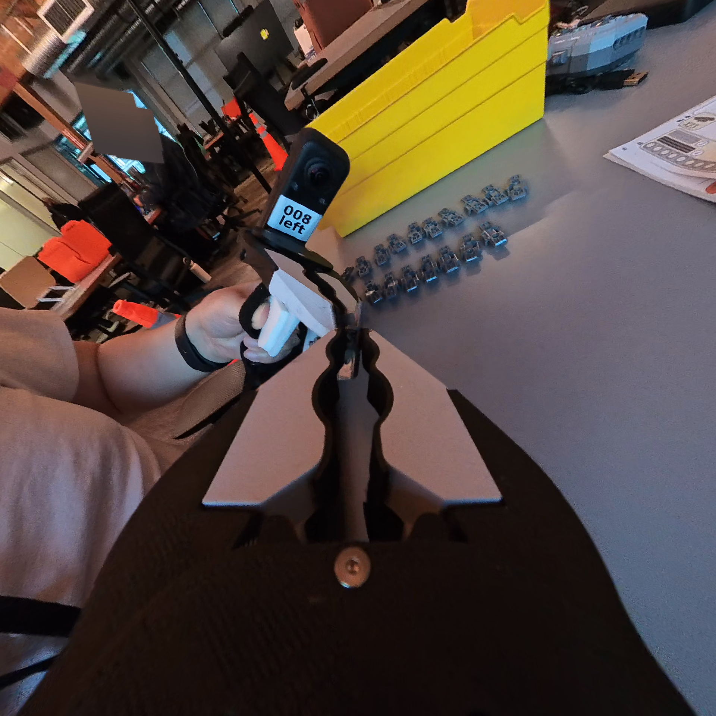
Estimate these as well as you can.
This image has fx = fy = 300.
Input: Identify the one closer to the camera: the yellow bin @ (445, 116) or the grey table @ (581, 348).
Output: the grey table
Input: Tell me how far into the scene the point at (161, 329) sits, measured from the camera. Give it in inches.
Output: 13.0 inches
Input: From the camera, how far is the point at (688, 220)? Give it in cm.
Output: 18.6 centimetres
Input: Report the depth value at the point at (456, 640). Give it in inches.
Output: 1.7 inches
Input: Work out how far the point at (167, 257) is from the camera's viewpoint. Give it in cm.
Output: 227.3 centimetres
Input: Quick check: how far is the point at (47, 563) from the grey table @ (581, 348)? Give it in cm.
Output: 36.0 centimetres
